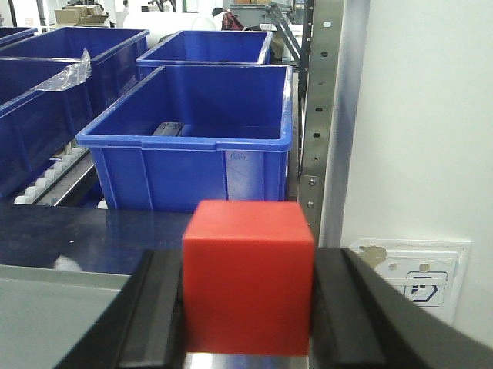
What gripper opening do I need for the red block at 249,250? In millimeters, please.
31
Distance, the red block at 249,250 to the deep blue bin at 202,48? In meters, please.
1.421
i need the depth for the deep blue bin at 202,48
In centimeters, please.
141.7
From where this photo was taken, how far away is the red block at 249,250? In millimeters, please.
89
